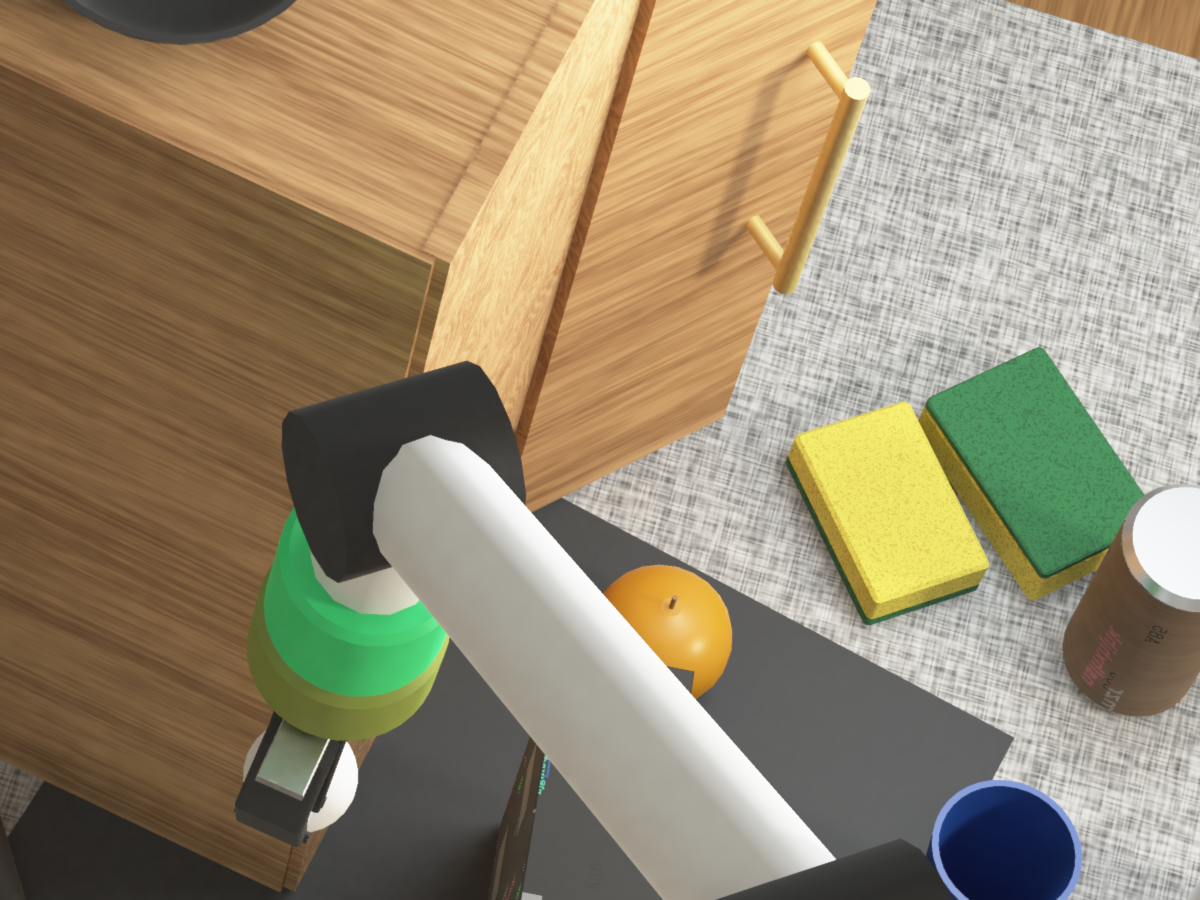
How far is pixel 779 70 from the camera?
1.959 m

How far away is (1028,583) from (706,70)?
16.83 inches

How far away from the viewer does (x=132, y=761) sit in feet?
6.797

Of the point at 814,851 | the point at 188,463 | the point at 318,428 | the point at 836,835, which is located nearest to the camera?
the point at 814,851

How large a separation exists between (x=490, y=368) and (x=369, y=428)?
0.461 m

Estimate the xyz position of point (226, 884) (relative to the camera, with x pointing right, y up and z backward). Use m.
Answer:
(-0.170, -0.197, -2.118)

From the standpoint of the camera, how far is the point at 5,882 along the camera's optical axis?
208.7 centimetres

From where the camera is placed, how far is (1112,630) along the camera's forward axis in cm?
217.4

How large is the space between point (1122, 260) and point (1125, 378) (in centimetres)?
6.9

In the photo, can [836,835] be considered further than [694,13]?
Yes

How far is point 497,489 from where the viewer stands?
1.439 meters

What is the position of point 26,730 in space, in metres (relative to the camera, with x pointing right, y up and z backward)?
(-0.257, -0.126, -2.092)

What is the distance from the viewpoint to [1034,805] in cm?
209.0

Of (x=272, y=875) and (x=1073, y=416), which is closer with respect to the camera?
(x=272, y=875)

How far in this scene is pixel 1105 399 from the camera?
91.12 inches

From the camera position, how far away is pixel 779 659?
2.217 meters

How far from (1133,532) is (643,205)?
0.303 m
